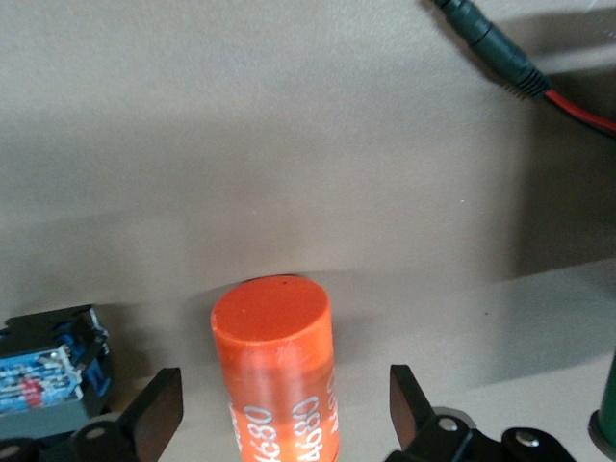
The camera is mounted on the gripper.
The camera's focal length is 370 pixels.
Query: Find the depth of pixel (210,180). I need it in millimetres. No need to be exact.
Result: 144
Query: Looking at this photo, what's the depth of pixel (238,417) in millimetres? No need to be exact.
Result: 147
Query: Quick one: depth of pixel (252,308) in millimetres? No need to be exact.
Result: 145
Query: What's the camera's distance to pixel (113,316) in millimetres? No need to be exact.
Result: 159
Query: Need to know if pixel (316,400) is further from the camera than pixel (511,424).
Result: No.
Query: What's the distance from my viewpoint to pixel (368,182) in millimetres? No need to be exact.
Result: 155
